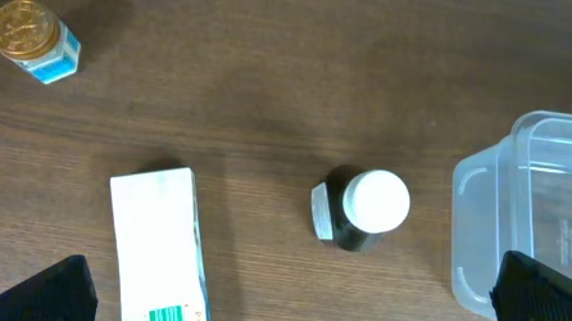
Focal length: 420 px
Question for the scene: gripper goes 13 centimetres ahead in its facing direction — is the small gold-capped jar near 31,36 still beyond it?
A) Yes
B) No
A) Yes
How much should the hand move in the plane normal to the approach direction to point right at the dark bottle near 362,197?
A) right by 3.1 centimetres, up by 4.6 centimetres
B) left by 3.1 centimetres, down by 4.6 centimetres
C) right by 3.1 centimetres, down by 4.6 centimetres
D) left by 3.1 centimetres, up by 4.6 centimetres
C) right by 3.1 centimetres, down by 4.6 centimetres
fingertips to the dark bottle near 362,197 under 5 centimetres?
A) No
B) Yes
A) No
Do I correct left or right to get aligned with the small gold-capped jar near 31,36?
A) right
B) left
B) left
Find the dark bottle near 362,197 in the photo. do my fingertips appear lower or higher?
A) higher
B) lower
B) lower
